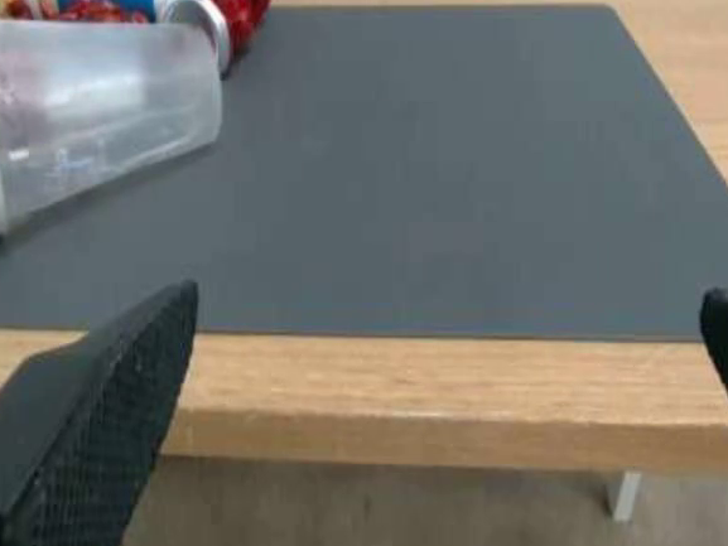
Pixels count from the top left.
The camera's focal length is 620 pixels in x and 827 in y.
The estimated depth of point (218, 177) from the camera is 14.4 in.
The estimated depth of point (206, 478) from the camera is 46.4 in.
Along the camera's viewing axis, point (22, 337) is 10.8 in out.
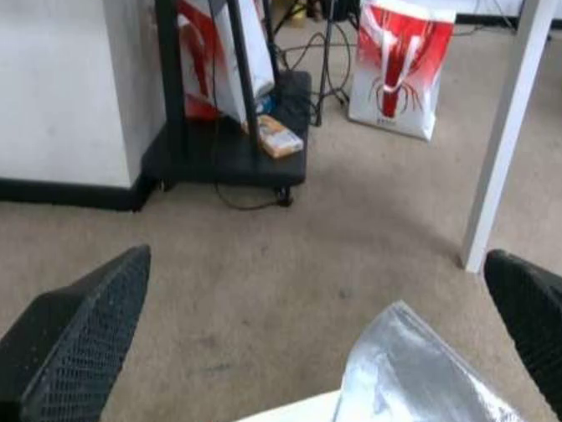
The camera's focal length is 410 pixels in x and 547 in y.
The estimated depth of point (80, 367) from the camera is 3.1 in.
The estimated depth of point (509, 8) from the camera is 105.1 in.
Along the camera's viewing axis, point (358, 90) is 55.8 in out.
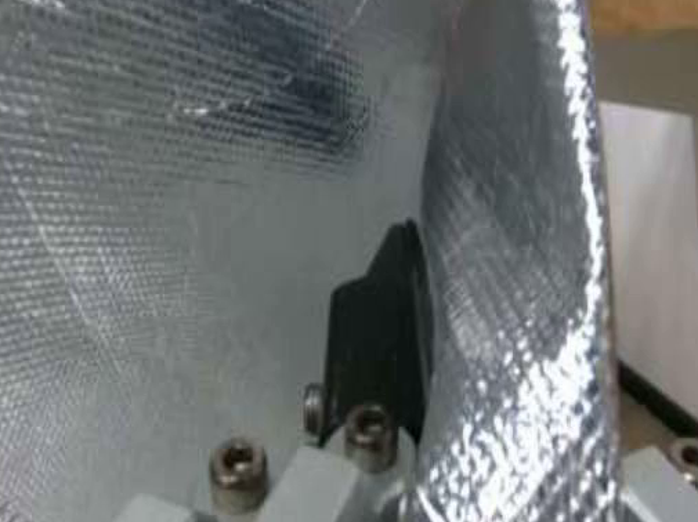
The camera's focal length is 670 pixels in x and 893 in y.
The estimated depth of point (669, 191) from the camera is 48.8 in.
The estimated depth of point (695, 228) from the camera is 46.4 in.
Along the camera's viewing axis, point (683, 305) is 49.4 in out.
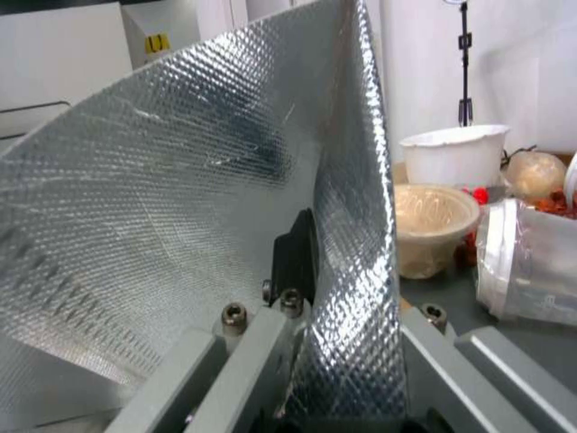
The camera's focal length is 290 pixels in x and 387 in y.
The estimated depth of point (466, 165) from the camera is 22.8 in.
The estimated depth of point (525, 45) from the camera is 29.3 in.
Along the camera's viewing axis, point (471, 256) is 14.2 in out.
